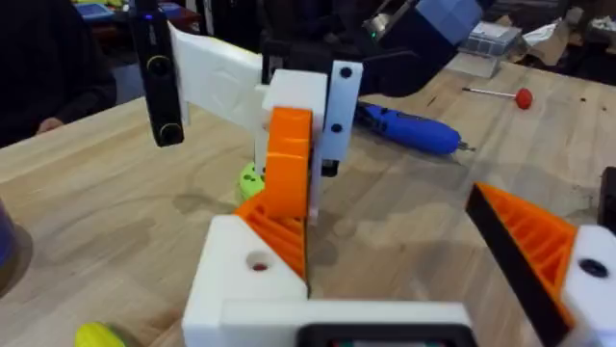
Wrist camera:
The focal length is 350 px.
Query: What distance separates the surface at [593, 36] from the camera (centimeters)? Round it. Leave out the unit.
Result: 143
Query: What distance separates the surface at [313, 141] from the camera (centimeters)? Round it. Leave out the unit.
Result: 18
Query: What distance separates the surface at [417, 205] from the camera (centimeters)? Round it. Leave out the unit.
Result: 43
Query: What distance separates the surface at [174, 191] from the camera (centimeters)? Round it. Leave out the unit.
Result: 44
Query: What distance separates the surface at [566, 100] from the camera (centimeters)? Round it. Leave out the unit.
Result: 69
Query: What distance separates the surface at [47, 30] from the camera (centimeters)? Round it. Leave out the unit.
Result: 97
